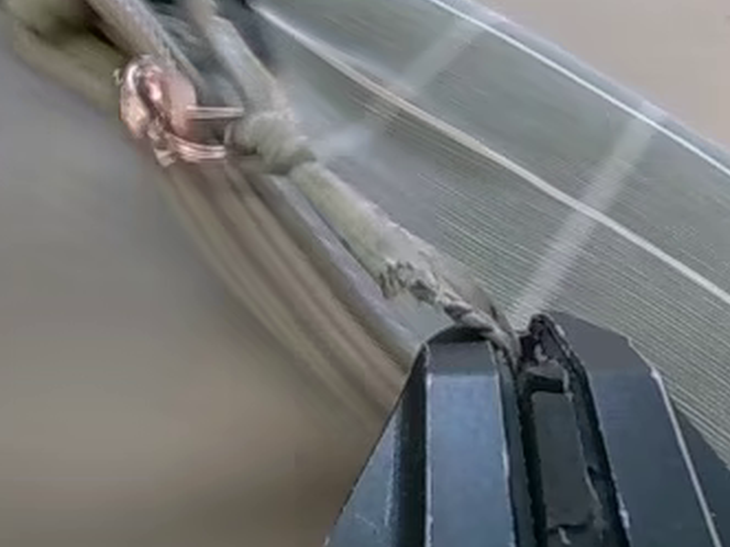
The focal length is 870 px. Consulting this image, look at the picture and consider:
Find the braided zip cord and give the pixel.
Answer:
[337, 220]

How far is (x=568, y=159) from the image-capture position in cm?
15.1

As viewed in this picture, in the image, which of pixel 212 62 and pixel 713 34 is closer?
pixel 212 62

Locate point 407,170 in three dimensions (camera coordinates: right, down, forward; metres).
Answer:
(0.007, -0.017, 0.142)

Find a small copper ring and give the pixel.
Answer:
(166,106)

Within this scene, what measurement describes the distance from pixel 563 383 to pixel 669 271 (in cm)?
7.4

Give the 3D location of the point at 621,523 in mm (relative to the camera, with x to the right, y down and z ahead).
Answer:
(19, 18, 63)

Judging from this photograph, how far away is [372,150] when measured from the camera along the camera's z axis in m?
0.141

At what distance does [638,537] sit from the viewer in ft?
0.201

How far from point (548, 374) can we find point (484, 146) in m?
0.074

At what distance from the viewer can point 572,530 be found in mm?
64

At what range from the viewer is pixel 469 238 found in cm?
13.8

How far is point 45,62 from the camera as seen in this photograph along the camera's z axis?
12.8cm

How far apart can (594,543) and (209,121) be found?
0.072 metres

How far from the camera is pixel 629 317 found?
0.135 m

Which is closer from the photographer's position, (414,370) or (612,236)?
(414,370)

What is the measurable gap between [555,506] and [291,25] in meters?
0.116

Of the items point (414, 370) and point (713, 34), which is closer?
point (414, 370)

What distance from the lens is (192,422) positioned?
5.43 inches
